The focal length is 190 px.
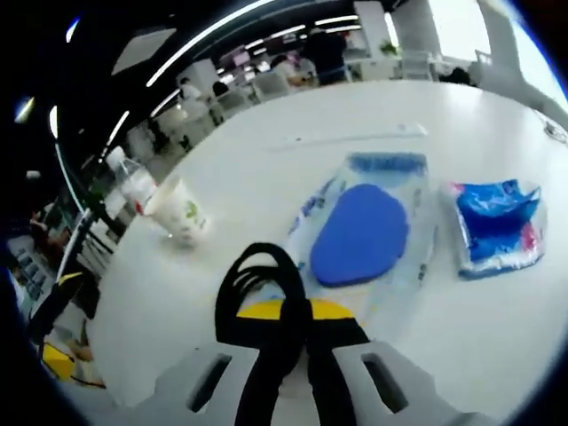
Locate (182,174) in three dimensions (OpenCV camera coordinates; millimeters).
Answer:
(-334, -125, 483)

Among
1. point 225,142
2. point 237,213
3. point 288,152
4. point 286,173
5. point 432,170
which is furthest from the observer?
point 225,142

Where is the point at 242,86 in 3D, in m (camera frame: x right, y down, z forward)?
(-0.834, -2.109, 2.452)

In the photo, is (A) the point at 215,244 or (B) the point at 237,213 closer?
(A) the point at 215,244

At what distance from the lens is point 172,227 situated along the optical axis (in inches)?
7.77

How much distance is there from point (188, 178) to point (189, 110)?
3.223 m

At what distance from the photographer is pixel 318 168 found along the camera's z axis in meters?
0.258

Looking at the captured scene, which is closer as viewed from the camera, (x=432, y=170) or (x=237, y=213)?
(x=432, y=170)

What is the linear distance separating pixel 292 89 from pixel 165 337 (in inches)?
102.01

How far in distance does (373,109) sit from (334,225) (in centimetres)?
35.2

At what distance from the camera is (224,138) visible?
561mm

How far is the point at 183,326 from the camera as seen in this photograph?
15.2 centimetres

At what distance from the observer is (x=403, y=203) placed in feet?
0.504

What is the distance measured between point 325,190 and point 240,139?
1.247 ft

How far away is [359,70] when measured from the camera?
2.044m

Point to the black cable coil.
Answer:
(257,284)

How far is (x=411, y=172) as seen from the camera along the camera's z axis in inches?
6.68

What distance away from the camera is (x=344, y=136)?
0.988 feet
